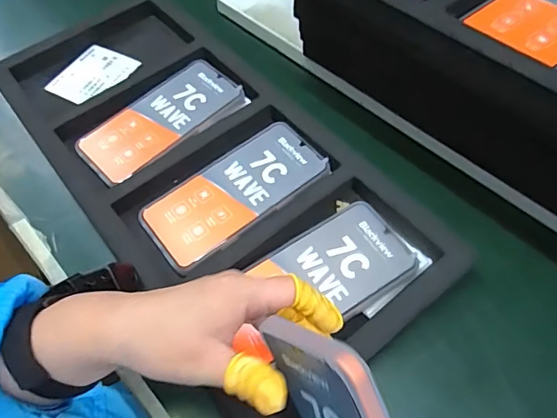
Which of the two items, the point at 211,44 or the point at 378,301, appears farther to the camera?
the point at 211,44

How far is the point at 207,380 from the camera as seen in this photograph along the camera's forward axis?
0.23 m

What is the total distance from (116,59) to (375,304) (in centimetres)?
40.2

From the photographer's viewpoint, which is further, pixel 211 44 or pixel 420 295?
pixel 211 44

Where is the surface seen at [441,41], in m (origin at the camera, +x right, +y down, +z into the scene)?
(0.112, -0.115, 0.316)

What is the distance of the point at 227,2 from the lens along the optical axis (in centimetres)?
55.9

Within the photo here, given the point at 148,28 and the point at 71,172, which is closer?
the point at 71,172

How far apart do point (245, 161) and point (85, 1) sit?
454 millimetres

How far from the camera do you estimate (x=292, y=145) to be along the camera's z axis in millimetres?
423

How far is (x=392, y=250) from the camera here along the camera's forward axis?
1.184ft

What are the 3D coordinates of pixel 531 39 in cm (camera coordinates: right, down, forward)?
(17.8, -11.9, 32.3)

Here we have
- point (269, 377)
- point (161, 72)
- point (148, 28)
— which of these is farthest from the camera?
point (148, 28)

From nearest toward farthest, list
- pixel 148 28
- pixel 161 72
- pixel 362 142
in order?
pixel 362 142 → pixel 161 72 → pixel 148 28

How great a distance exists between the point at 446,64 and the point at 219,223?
21.5 centimetres

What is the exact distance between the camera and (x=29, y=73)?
0.51m

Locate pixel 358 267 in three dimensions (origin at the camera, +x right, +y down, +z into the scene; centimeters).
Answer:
(6.3, 4.6, 35.5)

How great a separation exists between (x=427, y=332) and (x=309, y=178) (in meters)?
0.16

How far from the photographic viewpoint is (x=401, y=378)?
1.071 feet

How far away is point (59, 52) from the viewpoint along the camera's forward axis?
52.2cm

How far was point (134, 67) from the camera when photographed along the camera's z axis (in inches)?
20.15

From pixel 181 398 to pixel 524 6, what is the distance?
1.283 feet

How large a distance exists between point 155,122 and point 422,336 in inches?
12.55

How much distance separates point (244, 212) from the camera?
0.39 m
